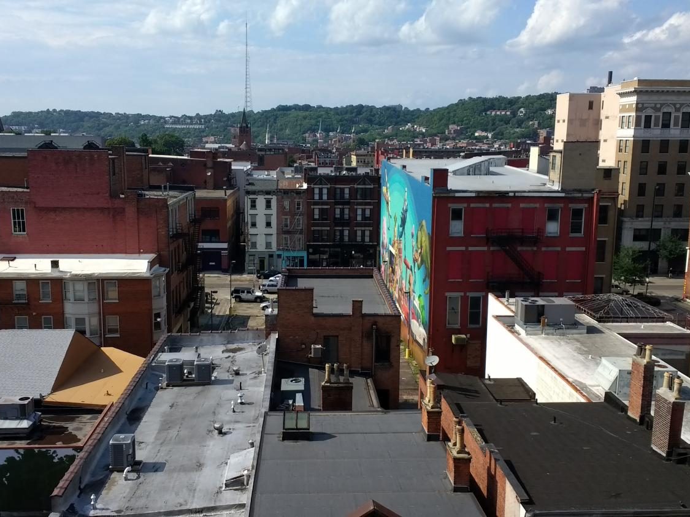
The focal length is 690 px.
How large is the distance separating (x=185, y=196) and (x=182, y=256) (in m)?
6.01

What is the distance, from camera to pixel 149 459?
21387mm

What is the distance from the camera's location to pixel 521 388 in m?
26.0

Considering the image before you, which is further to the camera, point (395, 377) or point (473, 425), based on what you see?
point (395, 377)

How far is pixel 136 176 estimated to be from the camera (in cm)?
6257

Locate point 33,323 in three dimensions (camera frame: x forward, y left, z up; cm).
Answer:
(4372, 1982, -416)

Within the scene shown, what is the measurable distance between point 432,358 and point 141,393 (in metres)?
11.5

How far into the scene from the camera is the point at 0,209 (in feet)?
158

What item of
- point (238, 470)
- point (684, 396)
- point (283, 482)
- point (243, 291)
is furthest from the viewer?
point (243, 291)

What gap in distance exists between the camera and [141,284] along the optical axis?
43889mm

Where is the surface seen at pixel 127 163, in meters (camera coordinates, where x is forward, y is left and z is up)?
(62.38, 19.68, 8.64)

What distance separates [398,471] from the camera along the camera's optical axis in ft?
58.4

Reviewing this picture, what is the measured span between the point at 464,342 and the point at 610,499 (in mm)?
31864

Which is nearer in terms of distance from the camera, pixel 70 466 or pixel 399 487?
pixel 399 487

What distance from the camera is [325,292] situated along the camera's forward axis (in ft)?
137

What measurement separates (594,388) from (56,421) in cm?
1995

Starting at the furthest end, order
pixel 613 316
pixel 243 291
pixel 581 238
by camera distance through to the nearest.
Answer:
pixel 243 291 > pixel 581 238 > pixel 613 316

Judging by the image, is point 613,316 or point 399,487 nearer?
point 399,487

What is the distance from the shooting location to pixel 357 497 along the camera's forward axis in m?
16.2

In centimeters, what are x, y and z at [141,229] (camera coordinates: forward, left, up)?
(4859, 1433, 205)

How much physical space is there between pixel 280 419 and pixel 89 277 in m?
26.4

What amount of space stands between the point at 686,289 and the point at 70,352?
65121mm

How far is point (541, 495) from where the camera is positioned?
1460cm
